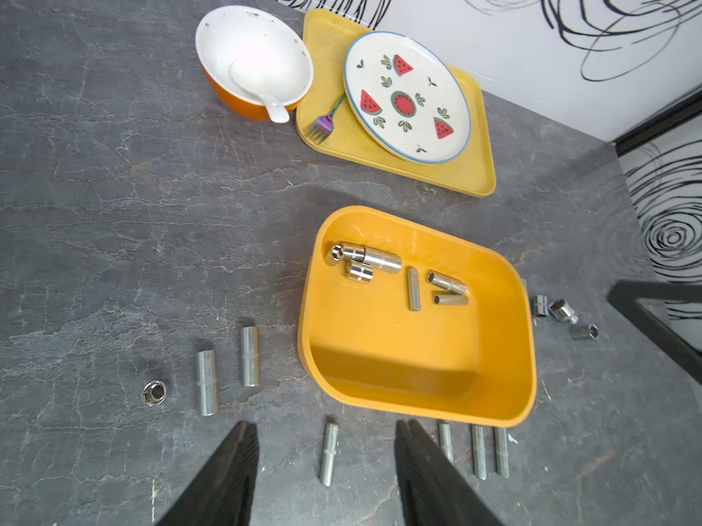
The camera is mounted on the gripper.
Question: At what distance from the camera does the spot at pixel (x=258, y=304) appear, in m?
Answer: 0.279 metres

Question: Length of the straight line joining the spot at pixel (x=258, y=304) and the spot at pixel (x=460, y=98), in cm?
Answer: 42.1 centimetres

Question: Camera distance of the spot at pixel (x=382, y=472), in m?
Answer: 0.283 metres

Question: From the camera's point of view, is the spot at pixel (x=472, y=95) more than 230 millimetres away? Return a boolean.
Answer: true

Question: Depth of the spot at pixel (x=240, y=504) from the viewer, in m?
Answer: 0.075 metres

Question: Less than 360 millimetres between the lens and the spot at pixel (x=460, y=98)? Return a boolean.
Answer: false

